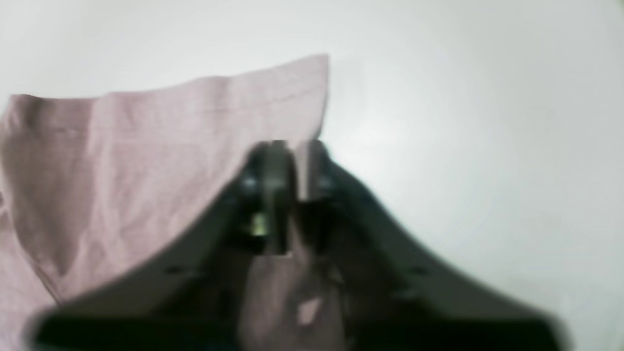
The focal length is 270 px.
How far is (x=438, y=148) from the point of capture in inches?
3.96

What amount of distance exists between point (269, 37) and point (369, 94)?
47 mm

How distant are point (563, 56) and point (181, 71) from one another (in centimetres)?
14.8

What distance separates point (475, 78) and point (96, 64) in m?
0.158

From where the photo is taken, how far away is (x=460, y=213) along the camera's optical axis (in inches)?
3.89

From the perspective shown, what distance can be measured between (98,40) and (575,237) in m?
0.207

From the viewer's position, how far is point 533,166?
9.6 centimetres

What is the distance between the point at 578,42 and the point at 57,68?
0.703ft

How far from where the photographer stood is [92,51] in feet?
0.384

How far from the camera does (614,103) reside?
94 millimetres

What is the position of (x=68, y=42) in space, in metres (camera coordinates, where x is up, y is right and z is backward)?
(0.060, -0.110, -0.118)

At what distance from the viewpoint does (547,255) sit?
3.74 inches

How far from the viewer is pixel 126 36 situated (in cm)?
11.5

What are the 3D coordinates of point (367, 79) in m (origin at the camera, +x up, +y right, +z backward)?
(0.038, 0.022, -0.104)

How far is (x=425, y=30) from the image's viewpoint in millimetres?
101

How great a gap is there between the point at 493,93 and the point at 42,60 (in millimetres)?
194

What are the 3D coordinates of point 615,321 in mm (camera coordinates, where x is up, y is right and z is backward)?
(-52, 108, -93)

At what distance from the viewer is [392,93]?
0.338 ft
